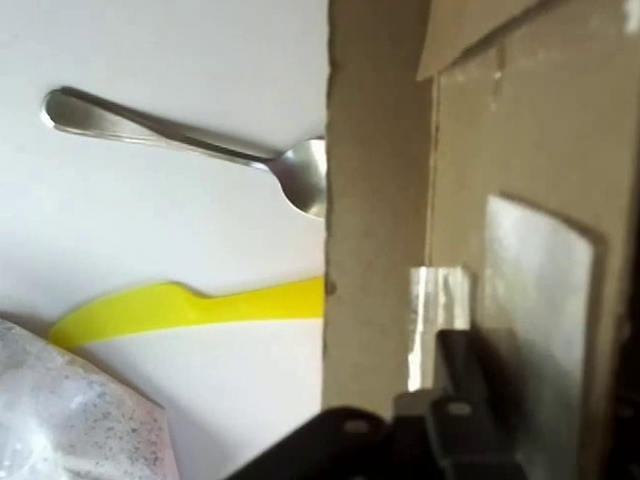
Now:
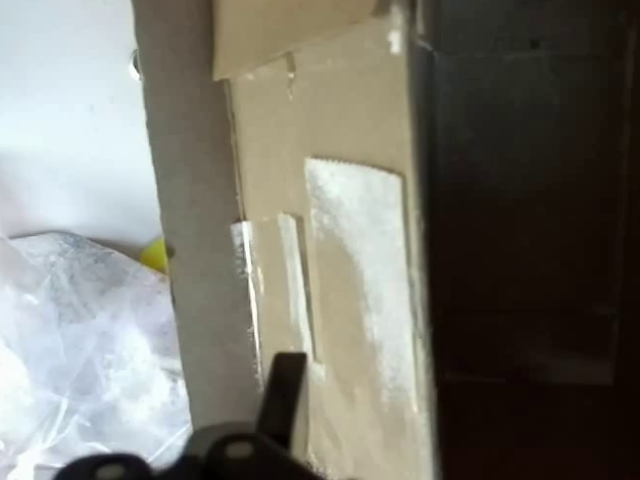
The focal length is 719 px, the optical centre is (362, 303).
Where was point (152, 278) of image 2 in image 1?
[59, 360]
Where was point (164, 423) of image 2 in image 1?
out of view
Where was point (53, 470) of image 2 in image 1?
out of view
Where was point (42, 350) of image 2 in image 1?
out of view
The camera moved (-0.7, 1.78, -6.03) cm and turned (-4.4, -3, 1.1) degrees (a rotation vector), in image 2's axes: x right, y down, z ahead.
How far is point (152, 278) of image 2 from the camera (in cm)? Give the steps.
In image 1: (59, 360)
Lens distortion: small
With the camera's turn undone = (59, 360) rotated by (4.4, 3, -1.1) degrees = (104, 309)
Parallax in x = 104 - 152 = -48 px
Pixels from centre = 104 - 362 = -258 px
Depth = (focal length * move right - pixels from centre * move ahead) / parallax = (719 * (-0.7) - (-258) * (-6.03)) / (-48) = (-503.3 - 1555.74) / (-48) = -2059.04 / (-48) = 42.9 cm
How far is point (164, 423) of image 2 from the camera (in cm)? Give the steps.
In image 1: out of view, so can't triangulate
Depth by eye ≈ 43.9 cm
